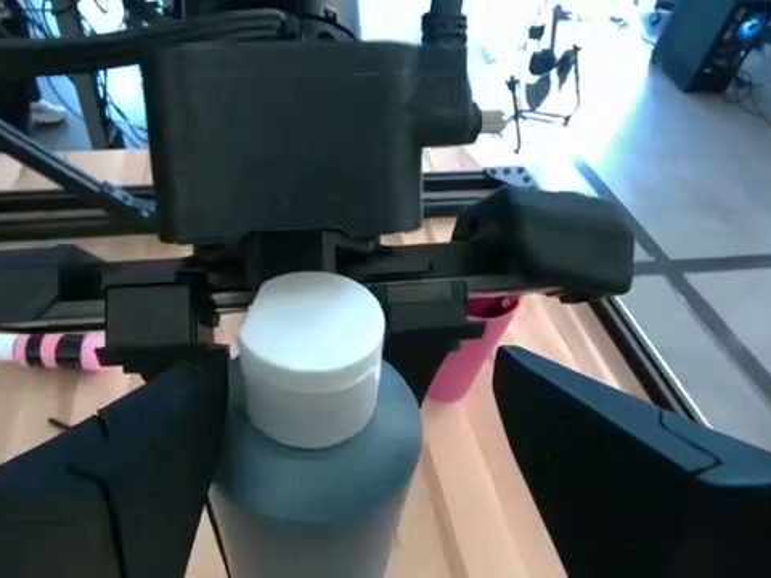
Would reaching the white cap located at column 307, row 362 require the gripper fingertips to move farther than 0.06 metres in a straight line? Format: JSON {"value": false}
As pictured, are the gripper fingers to the left or the right of the dark grey paint bottle? Format: JSON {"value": "right"}
In the image, to move the dark grey paint bottle to the white cap located at column 307, row 362, is the direction down or up? Format: JSON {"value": "up"}
